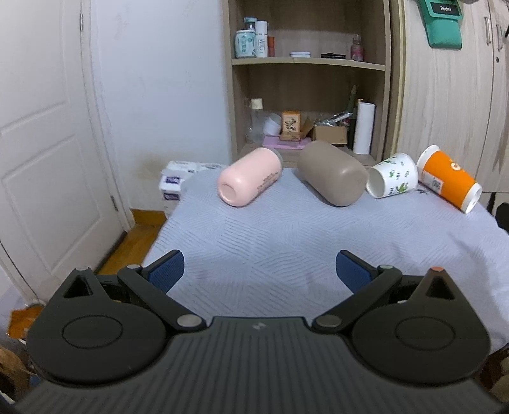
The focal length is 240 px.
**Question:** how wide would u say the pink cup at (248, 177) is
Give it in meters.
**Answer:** 0.061 meters.

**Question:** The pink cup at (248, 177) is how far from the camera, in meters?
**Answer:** 0.341 meters.

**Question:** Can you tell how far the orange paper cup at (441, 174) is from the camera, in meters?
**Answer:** 0.344 meters.

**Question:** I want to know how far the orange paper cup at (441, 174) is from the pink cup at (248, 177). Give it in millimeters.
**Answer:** 356 millimeters.

